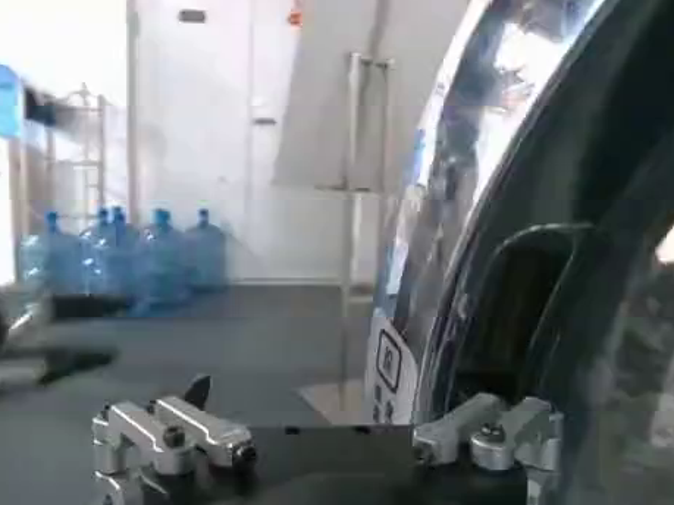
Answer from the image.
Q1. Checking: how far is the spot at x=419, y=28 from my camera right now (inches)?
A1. 54.9 in

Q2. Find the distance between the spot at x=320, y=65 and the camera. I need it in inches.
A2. 51.8 in

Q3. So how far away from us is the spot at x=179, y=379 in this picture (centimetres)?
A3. 164.7 cm

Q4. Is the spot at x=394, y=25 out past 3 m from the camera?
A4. no

